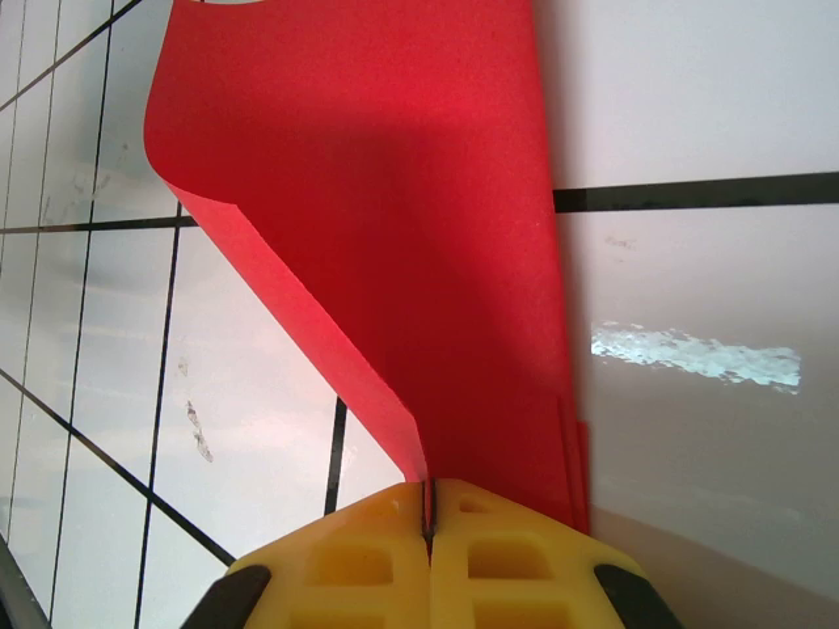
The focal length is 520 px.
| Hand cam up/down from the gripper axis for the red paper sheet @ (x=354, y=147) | up |
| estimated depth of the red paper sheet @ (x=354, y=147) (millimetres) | 100 |
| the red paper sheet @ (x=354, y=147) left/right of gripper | left |
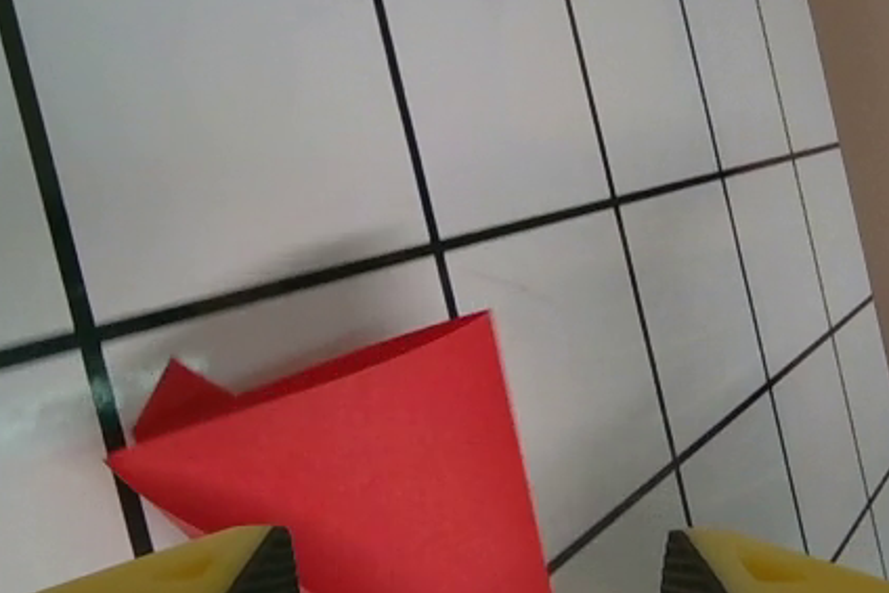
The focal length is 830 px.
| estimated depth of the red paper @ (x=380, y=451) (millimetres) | 168 |
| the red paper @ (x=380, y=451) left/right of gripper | left |
